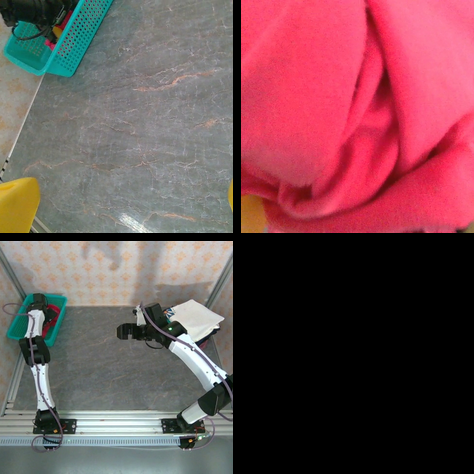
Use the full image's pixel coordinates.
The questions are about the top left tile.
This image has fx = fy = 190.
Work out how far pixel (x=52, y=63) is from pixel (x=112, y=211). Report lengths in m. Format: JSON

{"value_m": 0.368}

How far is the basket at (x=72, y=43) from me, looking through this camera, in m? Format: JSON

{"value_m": 0.506}

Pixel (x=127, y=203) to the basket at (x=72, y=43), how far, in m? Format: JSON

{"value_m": 0.409}

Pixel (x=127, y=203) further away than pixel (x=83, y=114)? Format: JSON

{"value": false}

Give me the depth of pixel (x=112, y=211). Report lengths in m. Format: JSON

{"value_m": 0.396}

